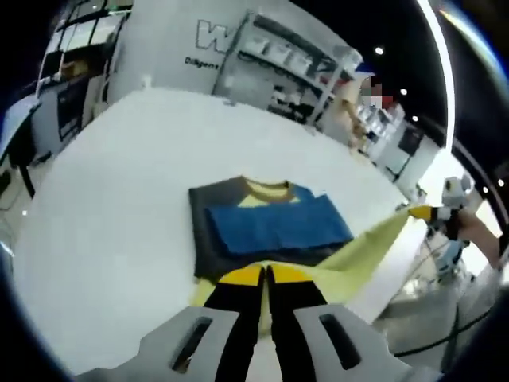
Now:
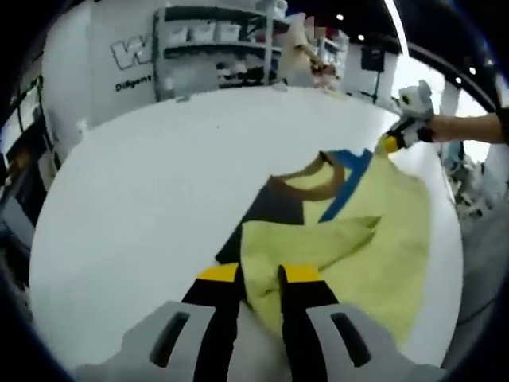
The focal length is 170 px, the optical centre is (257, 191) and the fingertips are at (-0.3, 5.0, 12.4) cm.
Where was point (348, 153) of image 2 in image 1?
[309, 192]
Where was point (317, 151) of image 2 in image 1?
[287, 181]
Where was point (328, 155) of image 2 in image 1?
[290, 185]
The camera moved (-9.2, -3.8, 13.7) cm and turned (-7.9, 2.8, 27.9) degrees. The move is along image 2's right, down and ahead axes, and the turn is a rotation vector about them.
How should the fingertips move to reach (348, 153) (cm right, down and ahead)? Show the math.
Same point in image 1: (309, 192)
Lens distortion: too large to triangulate
Estimated depth ≈ 28.2 cm
Right of the camera ≈ 17.2 cm
Down from the camera ≈ -7.2 cm
From the fingertips = (right, down, depth) - fingertips = (17.2, -7.2, 28.2) - (-0.3, 5.0, 12.4) = (17.5, -12.2, 15.8) cm
Would closing now pinch that exact spot? no
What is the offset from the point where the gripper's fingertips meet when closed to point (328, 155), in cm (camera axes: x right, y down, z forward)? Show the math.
Same point in image 1: (290, 185)
Lens distortion: too large to triangulate
Estimated depth ≈ 27.2 cm
Right of the camera ≈ 12.3 cm
Down from the camera ≈ -6.2 cm
From the fingertips = (right, down, depth) - fingertips = (12.3, -6.2, 27.2) - (-0.3, 5.0, 12.4) = (12.6, -11.2, 14.8) cm
Would closing now pinch that exact spot? no
